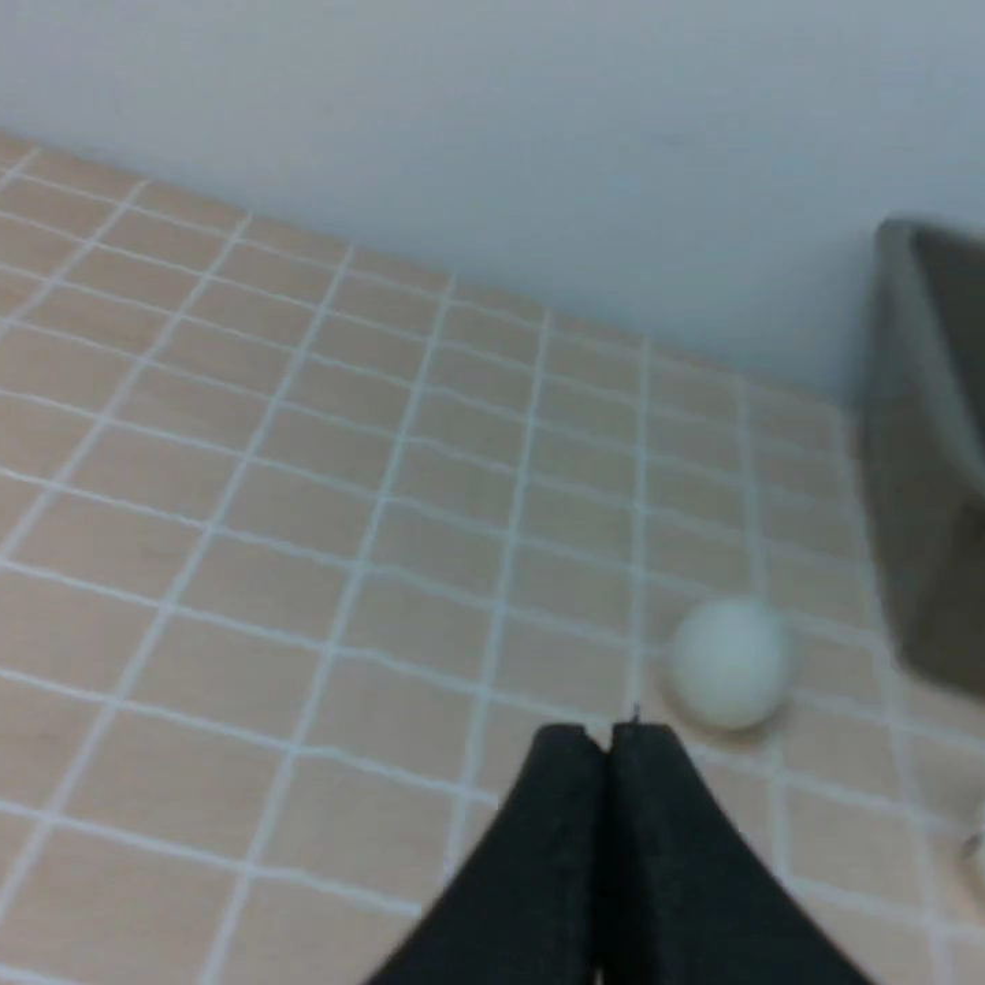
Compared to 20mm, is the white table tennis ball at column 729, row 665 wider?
yes
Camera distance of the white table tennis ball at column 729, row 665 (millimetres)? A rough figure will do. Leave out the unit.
368
